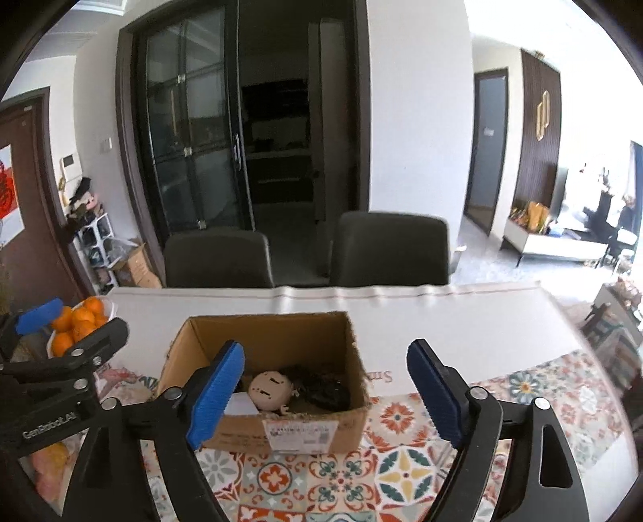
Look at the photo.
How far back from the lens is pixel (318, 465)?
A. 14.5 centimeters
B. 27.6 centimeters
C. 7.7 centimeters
B. 27.6 centimeters
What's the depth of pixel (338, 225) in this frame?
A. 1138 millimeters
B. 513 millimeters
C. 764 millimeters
C. 764 millimeters
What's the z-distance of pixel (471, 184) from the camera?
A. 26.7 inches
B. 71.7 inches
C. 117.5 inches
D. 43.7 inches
C. 117.5 inches
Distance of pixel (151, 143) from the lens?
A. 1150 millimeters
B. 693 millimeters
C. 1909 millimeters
A. 1150 millimeters
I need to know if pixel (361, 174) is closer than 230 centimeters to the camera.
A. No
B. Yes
B. Yes
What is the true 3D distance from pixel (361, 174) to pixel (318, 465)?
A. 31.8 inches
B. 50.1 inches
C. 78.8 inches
B. 50.1 inches
